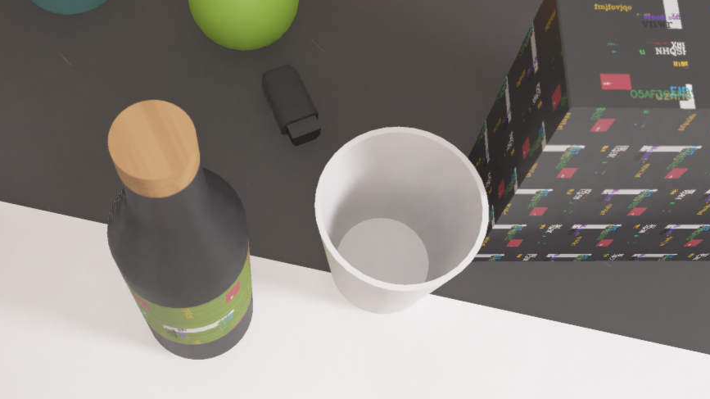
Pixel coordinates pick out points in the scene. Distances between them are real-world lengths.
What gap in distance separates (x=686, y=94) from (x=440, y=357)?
8.82 inches

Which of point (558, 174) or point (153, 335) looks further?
point (153, 335)

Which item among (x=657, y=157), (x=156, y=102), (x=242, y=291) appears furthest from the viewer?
(x=242, y=291)

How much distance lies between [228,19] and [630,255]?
0.273 metres

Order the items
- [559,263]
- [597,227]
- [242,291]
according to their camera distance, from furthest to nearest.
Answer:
[559,263] → [597,227] → [242,291]

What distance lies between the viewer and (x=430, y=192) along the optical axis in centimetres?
52.7

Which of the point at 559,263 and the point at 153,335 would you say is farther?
the point at 559,263

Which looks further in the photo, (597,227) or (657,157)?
(597,227)

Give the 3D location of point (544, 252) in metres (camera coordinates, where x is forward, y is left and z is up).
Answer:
(0.558, -0.110, -0.031)

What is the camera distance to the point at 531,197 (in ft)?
1.550

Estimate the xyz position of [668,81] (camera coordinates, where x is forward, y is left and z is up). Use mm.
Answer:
(388, -126, 47)

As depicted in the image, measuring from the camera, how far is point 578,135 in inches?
15.91

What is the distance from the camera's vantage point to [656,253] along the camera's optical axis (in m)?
0.565

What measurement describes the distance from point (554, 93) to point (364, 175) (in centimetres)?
14.5

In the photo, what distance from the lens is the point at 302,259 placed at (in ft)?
1.849

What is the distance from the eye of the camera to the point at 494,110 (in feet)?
1.675

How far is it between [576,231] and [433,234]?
3.13 inches

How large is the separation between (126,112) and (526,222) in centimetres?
24.5

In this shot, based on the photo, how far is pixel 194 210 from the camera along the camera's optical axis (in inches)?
14.49

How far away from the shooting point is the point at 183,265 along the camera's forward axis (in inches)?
15.45

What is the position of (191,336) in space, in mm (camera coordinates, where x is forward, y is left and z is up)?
(481, 82, -68)

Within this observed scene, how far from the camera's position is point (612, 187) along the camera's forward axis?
18.18 inches

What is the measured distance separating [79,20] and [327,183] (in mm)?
229
